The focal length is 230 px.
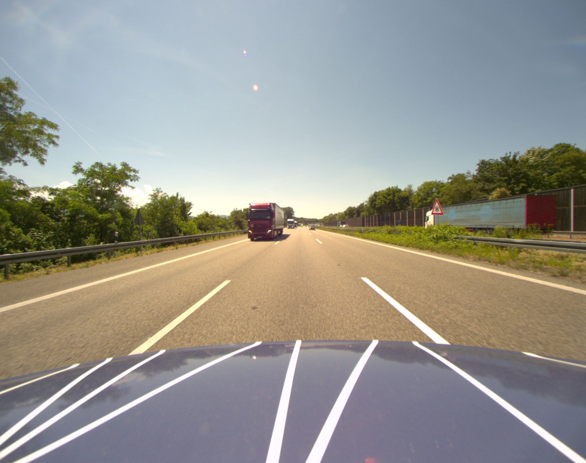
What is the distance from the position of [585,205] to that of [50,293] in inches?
1258

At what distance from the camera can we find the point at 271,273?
7896 mm

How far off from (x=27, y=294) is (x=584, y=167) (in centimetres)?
7098

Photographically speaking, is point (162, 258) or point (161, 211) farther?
point (161, 211)

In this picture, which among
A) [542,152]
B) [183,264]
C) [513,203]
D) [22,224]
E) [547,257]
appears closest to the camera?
[547,257]

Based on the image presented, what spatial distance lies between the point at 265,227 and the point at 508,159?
38570 millimetres

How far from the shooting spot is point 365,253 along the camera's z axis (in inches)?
474

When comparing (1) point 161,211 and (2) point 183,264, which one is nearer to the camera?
(2) point 183,264

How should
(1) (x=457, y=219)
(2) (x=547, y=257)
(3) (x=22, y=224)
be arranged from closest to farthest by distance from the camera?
(2) (x=547, y=257) < (3) (x=22, y=224) < (1) (x=457, y=219)

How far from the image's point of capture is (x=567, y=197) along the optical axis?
56.9ft

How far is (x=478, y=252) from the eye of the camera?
30.7 feet

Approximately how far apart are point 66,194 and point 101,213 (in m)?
1.91

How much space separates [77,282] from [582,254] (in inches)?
607

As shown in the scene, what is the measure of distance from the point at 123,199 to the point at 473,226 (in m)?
35.4

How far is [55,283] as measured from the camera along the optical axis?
737cm

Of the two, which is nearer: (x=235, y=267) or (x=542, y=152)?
(x=235, y=267)

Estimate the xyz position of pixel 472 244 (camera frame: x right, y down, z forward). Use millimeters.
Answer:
(8508, 594, 10455)

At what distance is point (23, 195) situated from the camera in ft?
50.3

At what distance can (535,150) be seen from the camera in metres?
45.0

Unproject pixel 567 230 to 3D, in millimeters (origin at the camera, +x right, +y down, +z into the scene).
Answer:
(22275, -98, 17675)

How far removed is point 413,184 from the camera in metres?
62.0

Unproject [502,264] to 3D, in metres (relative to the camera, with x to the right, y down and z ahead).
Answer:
(7.10, 1.12, 7.46)

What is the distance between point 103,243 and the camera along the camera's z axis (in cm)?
1448
